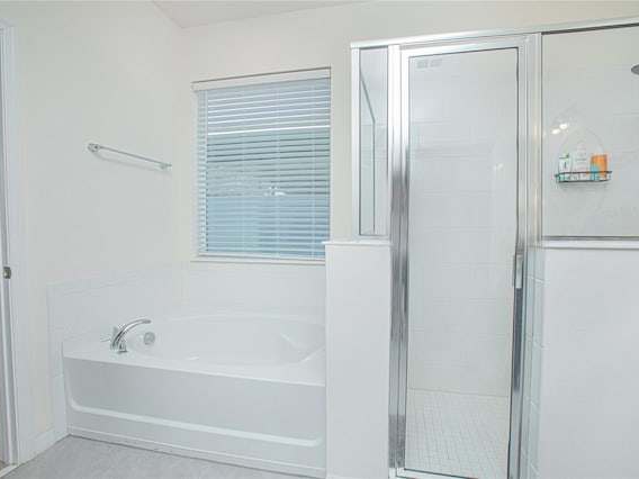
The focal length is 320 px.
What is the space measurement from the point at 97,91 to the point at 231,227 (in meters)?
1.17

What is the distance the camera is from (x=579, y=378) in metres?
1.08

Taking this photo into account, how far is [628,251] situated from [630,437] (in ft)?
2.15

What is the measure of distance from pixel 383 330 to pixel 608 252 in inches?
32.6

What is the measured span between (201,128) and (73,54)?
0.93 metres

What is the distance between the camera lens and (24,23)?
4.97ft

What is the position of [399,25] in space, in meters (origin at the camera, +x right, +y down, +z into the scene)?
(0.54, -1.41, 2.06)

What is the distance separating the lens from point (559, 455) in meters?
1.11

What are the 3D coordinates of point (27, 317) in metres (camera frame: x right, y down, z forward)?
(-1.35, 0.36, 1.53)

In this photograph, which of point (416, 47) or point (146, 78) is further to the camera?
point (146, 78)

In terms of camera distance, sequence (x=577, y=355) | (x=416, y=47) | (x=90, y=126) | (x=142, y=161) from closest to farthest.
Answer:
(x=577, y=355), (x=416, y=47), (x=90, y=126), (x=142, y=161)

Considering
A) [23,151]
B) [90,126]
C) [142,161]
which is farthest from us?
[142,161]

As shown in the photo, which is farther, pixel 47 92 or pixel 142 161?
pixel 142 161

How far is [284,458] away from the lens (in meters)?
1.41

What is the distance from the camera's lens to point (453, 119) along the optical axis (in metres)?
1.42

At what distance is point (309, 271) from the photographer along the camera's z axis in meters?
2.30

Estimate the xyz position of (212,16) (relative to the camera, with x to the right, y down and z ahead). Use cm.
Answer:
(-77, -162, 234)

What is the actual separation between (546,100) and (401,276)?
3.25ft

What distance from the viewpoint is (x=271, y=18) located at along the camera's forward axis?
2.29 meters

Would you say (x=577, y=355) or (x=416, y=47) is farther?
(x=416, y=47)

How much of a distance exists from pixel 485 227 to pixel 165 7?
2.57 meters

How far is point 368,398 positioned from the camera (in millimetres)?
1280

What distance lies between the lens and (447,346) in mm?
1483
